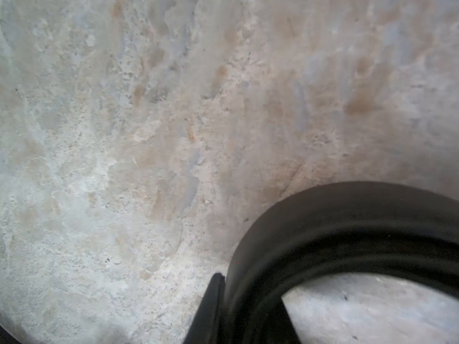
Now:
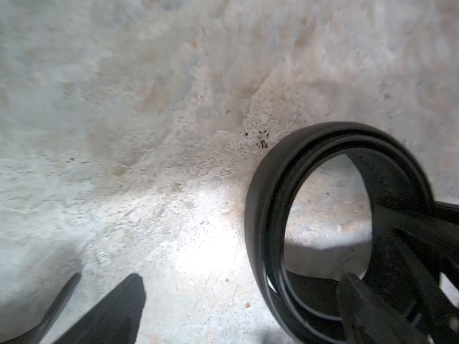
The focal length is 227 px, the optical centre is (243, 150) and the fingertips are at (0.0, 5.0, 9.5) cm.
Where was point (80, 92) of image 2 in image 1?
[100, 200]
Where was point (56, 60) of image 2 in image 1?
[79, 172]
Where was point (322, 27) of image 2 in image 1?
[407, 67]
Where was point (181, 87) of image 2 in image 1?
[186, 191]
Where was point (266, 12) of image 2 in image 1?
[285, 70]
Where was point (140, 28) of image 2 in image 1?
[134, 130]
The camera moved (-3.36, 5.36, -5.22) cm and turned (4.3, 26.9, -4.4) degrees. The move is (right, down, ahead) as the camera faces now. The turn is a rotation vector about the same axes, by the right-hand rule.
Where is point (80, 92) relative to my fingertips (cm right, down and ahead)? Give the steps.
In image 1: (100, 200)
Lens distortion: small
Without the rotation = (100, 200) rotated by (-4.3, -26.9, 4.4) degrees = (-154, 234)
Disparity in x = -154 - 80 = -234 px
Pixels from centre = -154 - 243 = -397 px
Depth = (focal length × move right - pixels from centre × move ahead) / disparity = (227 × (-3.36) - (-397) × (-5.22)) / (-234) = (-762.72 - 2072.34) / (-234) = -2835.06 / (-234) = 12.1 cm
Right of the camera ≈ -8.7 cm
Down from the camera ≈ -2.9 cm
From the fingertips = (right, down, depth) - fingertips = (-8.7, -2.9, 12.1) - (0.0, 5.0, 9.5) = (-8.7, -7.9, 2.6) cm
Between the fingers? no
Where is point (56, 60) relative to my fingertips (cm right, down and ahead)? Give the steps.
In image 1: (79, 172)
Lens distortion: small
Without the rotation = (79, 172) rotated by (-4.3, -26.9, 4.4) degrees = (-207, 185)
Disparity in x = -207 - 56 = -263 px
Pixels from centre = -207 - 243 = -450 px
Depth = (focal length × move right - pixels from centre × move ahead) / disparity = (227 × (-3.36) - (-450) × (-5.22)) / (-263) = (-762.72 - 2349) / (-263) = -3111.72 / (-263) = 11.8 cm
Right of the camera ≈ -9.7 cm
Down from the camera ≈ -4.4 cm
From the fingertips = (right, down, depth) - fingertips = (-9.7, -4.4, 11.8) - (0.0, 5.0, 9.5) = (-9.7, -9.4, 2.3) cm
Between the fingers? no
